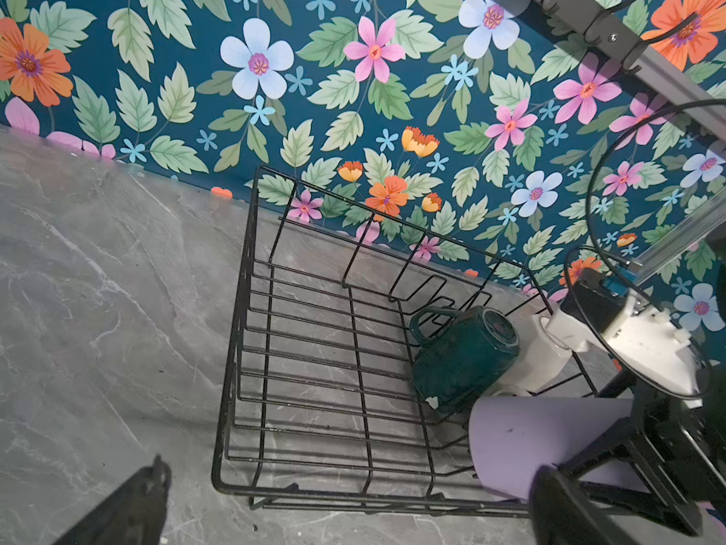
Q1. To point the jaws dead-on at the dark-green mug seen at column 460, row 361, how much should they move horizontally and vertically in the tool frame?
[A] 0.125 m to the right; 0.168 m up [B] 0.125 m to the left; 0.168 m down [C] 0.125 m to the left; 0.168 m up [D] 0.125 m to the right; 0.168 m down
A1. D

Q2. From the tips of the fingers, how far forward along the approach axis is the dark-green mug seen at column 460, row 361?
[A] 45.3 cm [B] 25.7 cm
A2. B

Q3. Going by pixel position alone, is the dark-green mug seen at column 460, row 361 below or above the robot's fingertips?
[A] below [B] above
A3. B

